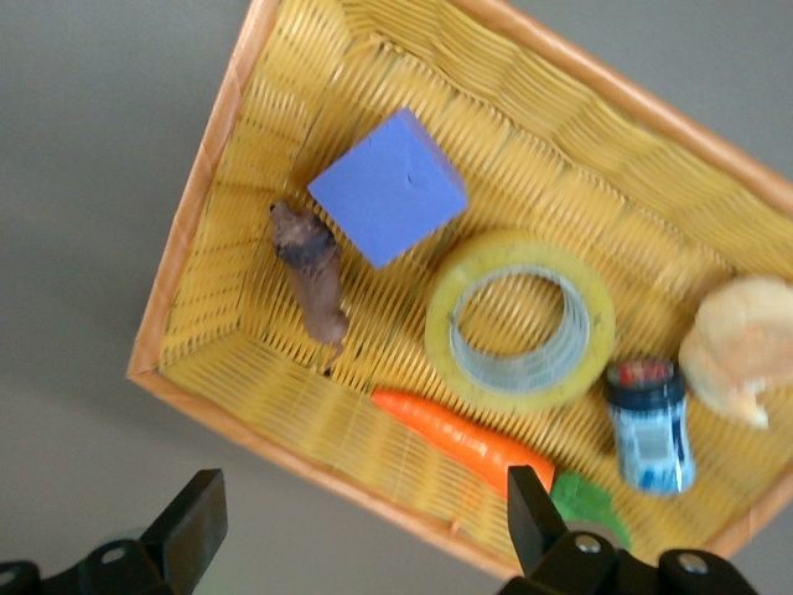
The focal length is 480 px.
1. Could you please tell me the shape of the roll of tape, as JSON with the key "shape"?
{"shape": "ring"}
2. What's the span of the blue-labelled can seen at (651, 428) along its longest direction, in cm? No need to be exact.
9 centimeters
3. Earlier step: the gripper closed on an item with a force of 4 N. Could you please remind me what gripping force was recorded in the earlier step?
4 N
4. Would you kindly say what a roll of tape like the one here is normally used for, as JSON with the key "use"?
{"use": "sticking or sealing things together"}
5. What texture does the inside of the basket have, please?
Woven wicker
